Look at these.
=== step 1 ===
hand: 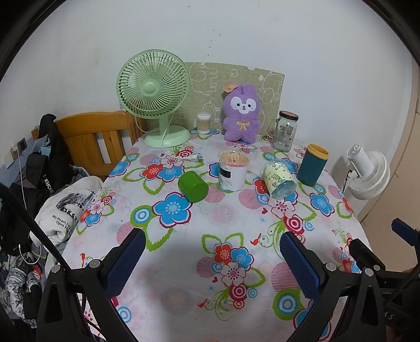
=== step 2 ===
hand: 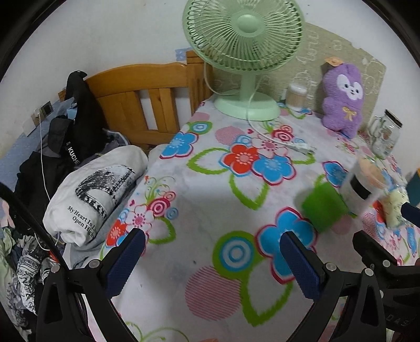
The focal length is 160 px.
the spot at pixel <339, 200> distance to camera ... 14.4 cm
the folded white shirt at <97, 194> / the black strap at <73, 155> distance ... 37.6 cm
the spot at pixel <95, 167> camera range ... 40.3 cm
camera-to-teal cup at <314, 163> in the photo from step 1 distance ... 36.3 cm
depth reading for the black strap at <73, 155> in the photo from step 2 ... 47.6 cm
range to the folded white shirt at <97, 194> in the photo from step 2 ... 30.6 cm
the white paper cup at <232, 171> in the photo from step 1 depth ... 34.2 cm
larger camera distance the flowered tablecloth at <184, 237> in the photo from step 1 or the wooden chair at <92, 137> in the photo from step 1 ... the wooden chair
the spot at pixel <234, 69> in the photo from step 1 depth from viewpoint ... 49.1 cm
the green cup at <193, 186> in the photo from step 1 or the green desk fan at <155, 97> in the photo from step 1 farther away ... the green desk fan
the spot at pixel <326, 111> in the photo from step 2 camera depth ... 31.8 cm
